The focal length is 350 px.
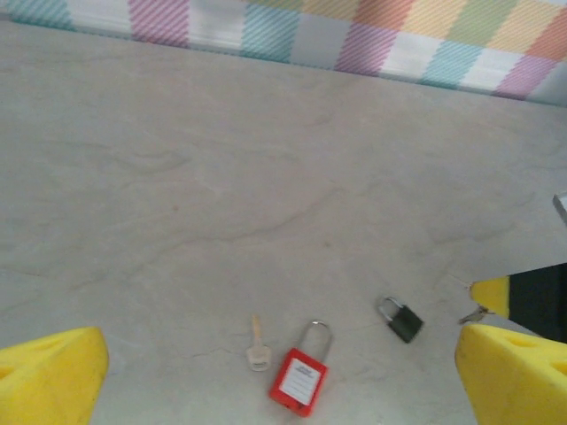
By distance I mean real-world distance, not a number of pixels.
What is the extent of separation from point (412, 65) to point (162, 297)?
0.60 metres

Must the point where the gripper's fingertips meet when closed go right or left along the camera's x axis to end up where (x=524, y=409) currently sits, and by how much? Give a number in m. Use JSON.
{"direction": "right", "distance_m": 0.049}

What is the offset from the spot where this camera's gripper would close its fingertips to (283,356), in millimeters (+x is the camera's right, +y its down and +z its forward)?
(4, 103, 243)

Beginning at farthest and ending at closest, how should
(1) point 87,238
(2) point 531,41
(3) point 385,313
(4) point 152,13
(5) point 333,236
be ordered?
(2) point 531,41 → (4) point 152,13 → (5) point 333,236 → (3) point 385,313 → (1) point 87,238

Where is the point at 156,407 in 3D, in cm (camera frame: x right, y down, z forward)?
(-10.3, 16.3, 29.0)

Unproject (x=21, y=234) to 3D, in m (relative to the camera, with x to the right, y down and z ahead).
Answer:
(-0.257, 0.021, 0.345)

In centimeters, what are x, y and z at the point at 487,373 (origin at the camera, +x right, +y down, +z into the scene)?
(4.9, 3.8, 8.1)

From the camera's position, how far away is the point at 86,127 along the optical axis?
434 mm

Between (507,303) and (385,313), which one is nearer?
(507,303)

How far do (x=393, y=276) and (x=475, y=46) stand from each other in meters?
0.49

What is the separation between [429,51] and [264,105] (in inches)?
13.30

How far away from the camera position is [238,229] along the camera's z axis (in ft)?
1.32

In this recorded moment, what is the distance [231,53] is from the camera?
1.964 ft

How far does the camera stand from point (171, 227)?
0.38 meters

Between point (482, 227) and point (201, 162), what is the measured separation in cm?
39.8

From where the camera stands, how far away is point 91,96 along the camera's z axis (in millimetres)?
465

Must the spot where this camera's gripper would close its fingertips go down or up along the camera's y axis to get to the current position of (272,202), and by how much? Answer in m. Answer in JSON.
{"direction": "up", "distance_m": 0.049}

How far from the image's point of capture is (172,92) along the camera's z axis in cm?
50.1

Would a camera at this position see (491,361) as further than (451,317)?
No

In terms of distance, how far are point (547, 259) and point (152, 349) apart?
0.52 m

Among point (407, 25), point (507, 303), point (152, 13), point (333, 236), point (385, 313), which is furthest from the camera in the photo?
point (407, 25)

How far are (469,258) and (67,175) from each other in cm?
50.4

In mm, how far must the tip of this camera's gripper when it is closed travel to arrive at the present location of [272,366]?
260

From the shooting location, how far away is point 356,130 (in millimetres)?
544

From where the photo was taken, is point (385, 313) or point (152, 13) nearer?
point (385, 313)

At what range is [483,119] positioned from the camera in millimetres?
643

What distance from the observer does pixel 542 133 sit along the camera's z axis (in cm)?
66.3
